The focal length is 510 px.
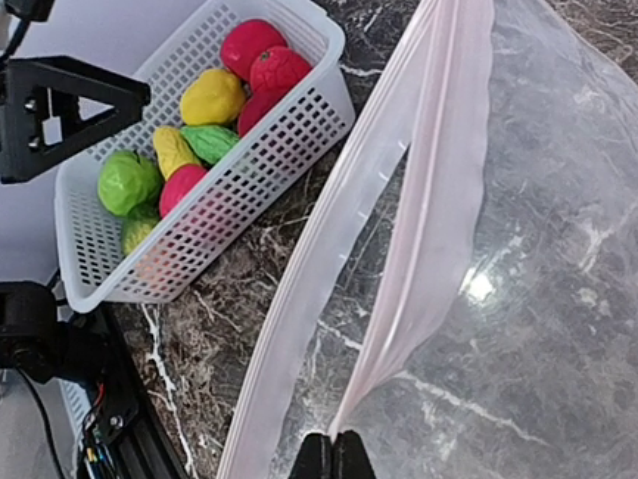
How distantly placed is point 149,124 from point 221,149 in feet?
0.504

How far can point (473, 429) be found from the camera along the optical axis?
1.001 feet

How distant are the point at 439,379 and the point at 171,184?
0.956 ft

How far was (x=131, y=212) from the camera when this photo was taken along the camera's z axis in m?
0.534

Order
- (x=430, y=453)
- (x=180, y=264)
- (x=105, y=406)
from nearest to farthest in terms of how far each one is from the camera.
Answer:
(x=430, y=453), (x=180, y=264), (x=105, y=406)

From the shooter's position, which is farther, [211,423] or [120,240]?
[120,240]

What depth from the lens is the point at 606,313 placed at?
0.286 meters

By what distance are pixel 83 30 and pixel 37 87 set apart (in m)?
0.368

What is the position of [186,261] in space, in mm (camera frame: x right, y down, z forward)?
(-124, 21, 461)

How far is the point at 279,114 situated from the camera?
37.0 cm

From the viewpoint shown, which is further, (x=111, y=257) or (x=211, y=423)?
(x=111, y=257)

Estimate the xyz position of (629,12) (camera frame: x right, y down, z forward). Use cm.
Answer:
(27.1, -19.2, 34.8)

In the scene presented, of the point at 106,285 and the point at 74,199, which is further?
the point at 74,199

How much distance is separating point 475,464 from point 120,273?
1.009 ft

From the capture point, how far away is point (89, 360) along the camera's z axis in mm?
492

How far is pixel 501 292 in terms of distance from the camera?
0.332 m

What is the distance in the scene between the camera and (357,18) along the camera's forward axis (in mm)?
538

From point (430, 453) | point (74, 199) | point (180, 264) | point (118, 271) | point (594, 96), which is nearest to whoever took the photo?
point (430, 453)

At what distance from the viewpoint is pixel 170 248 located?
0.428 meters

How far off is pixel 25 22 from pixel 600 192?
0.394m

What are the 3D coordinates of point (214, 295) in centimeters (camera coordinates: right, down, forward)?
(-10.1, 5.5, 48.2)

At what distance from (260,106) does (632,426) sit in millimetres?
392

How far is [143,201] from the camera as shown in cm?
55.3
